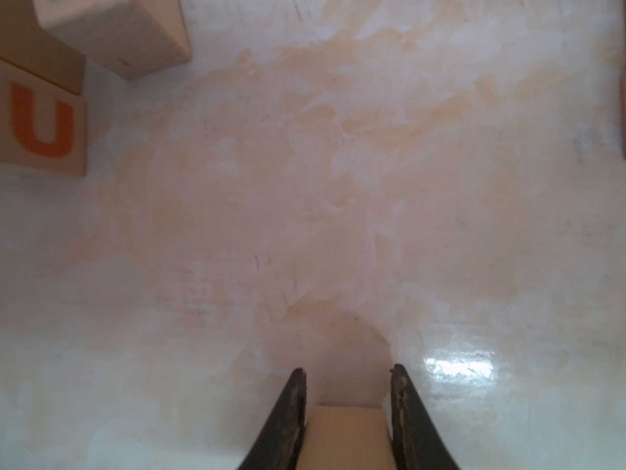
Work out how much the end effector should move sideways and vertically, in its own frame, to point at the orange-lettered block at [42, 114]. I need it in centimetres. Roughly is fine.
Move the gripper 10cm left and 8cm up.

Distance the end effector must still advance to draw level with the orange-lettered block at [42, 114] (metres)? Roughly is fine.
It's 0.03m.

